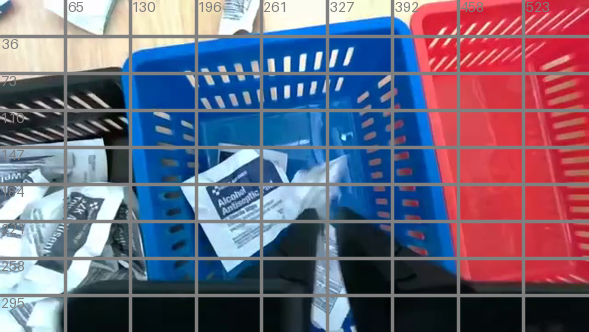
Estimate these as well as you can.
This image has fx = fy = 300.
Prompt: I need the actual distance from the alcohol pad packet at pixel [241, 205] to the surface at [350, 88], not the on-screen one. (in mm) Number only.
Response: 83

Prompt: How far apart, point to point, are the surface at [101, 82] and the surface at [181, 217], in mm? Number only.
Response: 61

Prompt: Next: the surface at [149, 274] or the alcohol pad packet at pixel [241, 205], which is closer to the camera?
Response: surface at [149, 274]

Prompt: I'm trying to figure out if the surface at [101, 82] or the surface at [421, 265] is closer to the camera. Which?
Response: surface at [421, 265]

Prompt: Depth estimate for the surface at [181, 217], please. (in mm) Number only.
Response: 127

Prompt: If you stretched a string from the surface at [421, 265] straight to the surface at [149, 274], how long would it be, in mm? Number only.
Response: 91

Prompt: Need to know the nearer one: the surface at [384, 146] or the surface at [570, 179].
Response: surface at [384, 146]

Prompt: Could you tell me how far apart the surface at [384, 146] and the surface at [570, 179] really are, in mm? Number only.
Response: 119

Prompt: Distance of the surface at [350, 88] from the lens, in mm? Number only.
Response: 159

